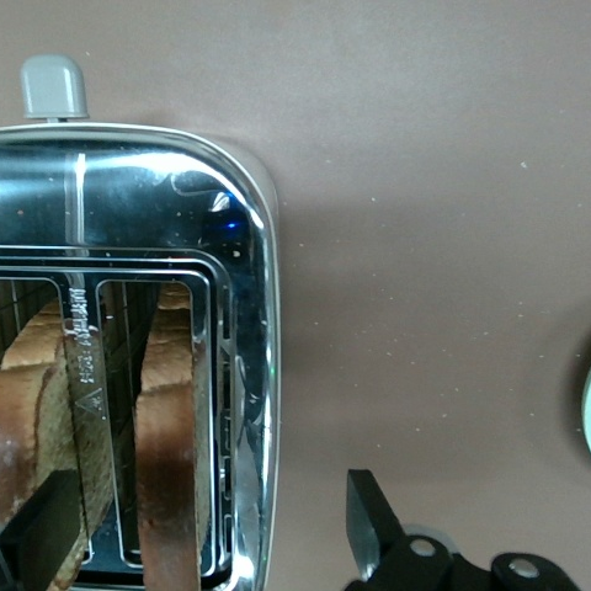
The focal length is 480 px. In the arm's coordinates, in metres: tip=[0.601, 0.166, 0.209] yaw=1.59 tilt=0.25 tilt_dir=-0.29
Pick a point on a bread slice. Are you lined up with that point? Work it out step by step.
Bread slice: pixel (25, 440)
Where the gripper would land: (225, 425)
Error right in the picture ~ -0.061 m
Error up in the picture ~ 0.020 m, after correcting for the viewing angle (in raw pixels, the point is below the landing spot)
Picture right, in the arm's axes = (cos(yaw), sin(yaw)) = (cos(1.59), sin(1.59)) = (-0.019, 1.000)
Picture up, in the arm's axes = (-sin(yaw), cos(yaw)) = (-1.000, -0.019)
Move = error right * picture right + error up * picture up = -0.061 * (-0.019, 1.000) + 0.020 * (-1.000, -0.019) = (-0.019, -0.061) m
New position = tip + move = (0.601, 0.166) + (-0.019, -0.061) = (0.582, 0.105) m
Length of the move = sqrt((-0.019)**2 + (-0.061)**2) = 0.064 m
Lined up (within 0.02 m)? 0.064 >= 0.02, so no
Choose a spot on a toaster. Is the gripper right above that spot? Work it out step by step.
Toaster: pixel (76, 214)
Where the gripper would land: (225, 425)
Error right in the picture ~ -0.051 m
Error up in the picture ~ 0.087 m
Picture right, in the arm's axes = (cos(yaw), sin(yaw)) = (cos(1.59), sin(1.59)) = (-0.019, 1.000)
Picture up, in the arm's axes = (-sin(yaw), cos(yaw)) = (-1.000, -0.019)
Move = error right * picture right + error up * picture up = -0.051 * (-0.019, 1.000) + 0.087 * (-1.000, -0.019) = (-0.086, -0.053) m
New position = tip + move = (0.601, 0.166) + (-0.086, -0.053) = (0.515, 0.113) m
Length of the move = sqrt((-0.086)**2 + (-0.053)**2) = 0.101 m
Lined up (within 0.02 m)? 0.101 >= 0.02, so no
